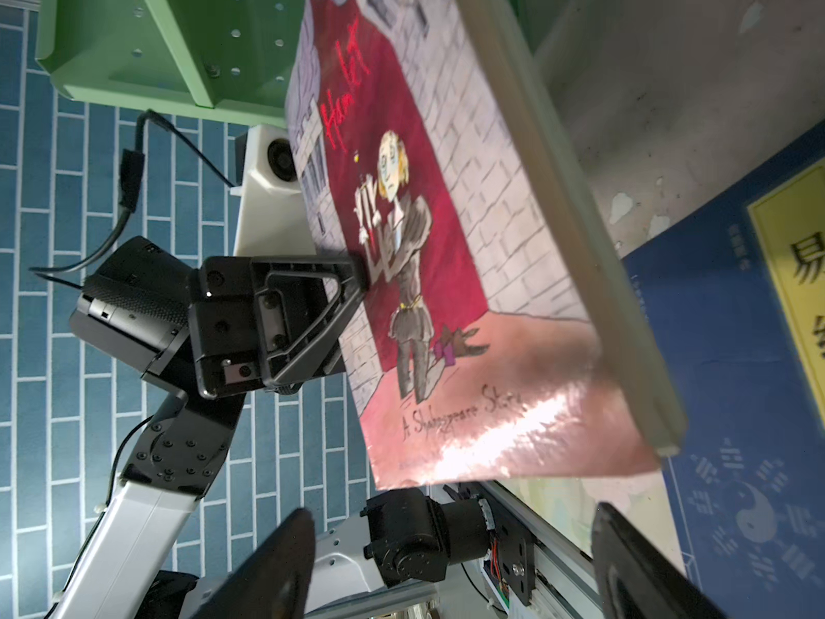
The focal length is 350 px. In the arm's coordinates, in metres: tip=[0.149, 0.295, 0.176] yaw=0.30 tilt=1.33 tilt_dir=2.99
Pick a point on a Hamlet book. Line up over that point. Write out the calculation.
Hamlet book: pixel (452, 269)
Spot straight below the gripper: (812, 458)
Offset right in the picture: about -0.006 m
Offset up in the picture: about 0.065 m
Picture right, in the arm's axes = (cos(yaw), sin(yaw)) = (cos(0.30), sin(0.30)) = (0.955, 0.296)
Picture up, in the arm's axes = (-sin(yaw), cos(yaw)) = (-0.296, 0.955)
Move = offset right * picture right + offset up * picture up = -0.006 * (0.955, 0.296) + 0.065 * (-0.296, 0.955) = (-0.025, 0.060) m
New position = tip + move = (0.149, 0.295) + (-0.025, 0.060) = (0.124, 0.355) m
Length of the move = sqrt((-0.025)^2 + 0.060^2) = 0.065 m
Lined up already (within 0.02 m)? 0.065 >= 0.02, so no
